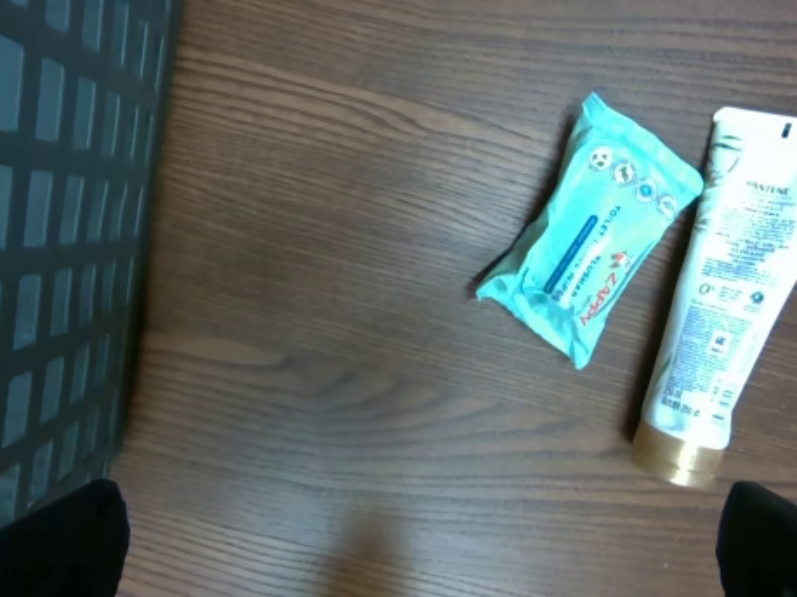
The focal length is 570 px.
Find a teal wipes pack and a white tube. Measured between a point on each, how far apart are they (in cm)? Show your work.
Teal wipes pack: at (629, 184), depth ≈ 30.3 cm
White tube: at (783, 158), depth ≈ 31.7 cm
Difference in the image plane ≈ 9.5 cm
Depth difference = 31.7 − 30.3 = 1.4 cm
Distance = √(difference in the image plane² + depth difference²) = √(9.5² + 1.4²) = 9.6 cm
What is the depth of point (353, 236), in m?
0.338
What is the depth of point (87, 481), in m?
0.288
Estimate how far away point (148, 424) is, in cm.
35.6
